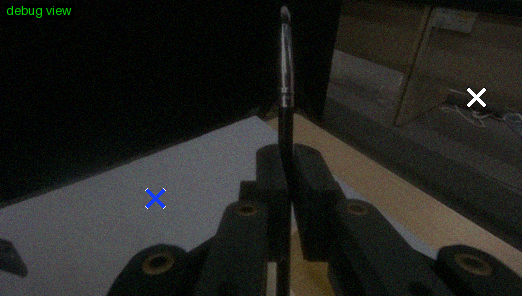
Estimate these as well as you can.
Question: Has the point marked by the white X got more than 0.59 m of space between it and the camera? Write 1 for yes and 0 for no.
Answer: 1

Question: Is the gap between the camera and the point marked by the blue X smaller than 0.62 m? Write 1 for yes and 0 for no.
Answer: 1

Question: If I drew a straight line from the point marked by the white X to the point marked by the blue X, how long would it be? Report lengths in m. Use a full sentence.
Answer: The distance from the point marked by the white X to the point marked by the blue X is 1.62 m.

